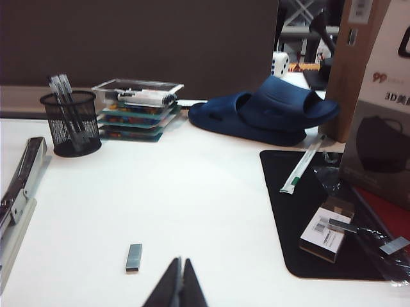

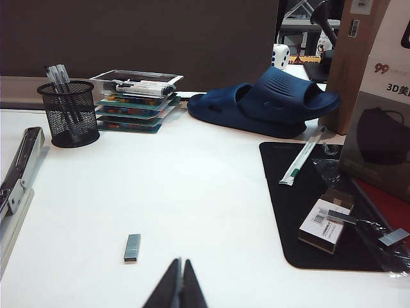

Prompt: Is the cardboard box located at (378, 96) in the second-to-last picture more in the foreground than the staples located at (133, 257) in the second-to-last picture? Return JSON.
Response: {"result": false}

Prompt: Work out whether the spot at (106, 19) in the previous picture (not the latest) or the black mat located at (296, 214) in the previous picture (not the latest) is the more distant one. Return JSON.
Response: {"result": "spot at (106, 19) in the previous picture (not the latest)"}

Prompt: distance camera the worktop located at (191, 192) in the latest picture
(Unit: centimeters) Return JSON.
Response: {"result_cm": 40.4}

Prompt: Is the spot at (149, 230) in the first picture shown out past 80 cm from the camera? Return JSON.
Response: {"result": false}

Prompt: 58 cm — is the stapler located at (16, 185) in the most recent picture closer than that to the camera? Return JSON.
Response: {"result": true}

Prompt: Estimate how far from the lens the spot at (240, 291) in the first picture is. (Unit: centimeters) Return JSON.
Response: {"result_cm": 27.9}

